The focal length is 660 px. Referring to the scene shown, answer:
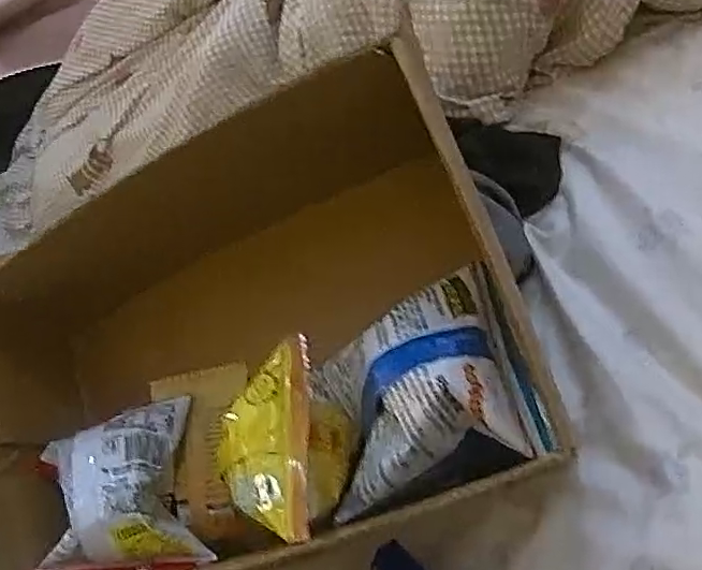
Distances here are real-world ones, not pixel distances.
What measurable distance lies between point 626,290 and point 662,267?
2.3 cm

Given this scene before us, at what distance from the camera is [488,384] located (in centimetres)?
25.2

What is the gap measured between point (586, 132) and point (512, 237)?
111 mm

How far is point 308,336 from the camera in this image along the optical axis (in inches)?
14.00

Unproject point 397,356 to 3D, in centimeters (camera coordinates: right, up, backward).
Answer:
(1.9, -2.9, -26.8)

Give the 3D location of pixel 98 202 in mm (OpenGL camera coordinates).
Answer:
(-120, 44, -303)

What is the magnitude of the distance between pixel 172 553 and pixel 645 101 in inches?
15.86

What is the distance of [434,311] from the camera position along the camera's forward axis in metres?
0.285

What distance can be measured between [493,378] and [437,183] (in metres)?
0.134

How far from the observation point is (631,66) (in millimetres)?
443

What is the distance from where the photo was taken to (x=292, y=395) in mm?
276

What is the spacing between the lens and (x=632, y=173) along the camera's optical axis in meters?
0.365

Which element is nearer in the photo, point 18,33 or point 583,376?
point 583,376

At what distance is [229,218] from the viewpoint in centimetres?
36.2

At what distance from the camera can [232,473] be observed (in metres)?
0.276

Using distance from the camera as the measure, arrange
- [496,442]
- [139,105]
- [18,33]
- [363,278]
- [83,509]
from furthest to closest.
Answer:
[18,33] → [139,105] → [363,278] → [83,509] → [496,442]

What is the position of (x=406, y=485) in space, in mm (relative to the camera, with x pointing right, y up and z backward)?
(23, -82, -264)

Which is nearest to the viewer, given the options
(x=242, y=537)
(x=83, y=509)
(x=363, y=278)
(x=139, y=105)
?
(x=83, y=509)

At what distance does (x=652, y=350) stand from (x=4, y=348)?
35.5 cm

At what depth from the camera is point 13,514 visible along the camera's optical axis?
0.308 meters

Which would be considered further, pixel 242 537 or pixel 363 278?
pixel 363 278

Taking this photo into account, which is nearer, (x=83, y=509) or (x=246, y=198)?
(x=83, y=509)

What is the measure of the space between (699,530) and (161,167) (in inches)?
11.08
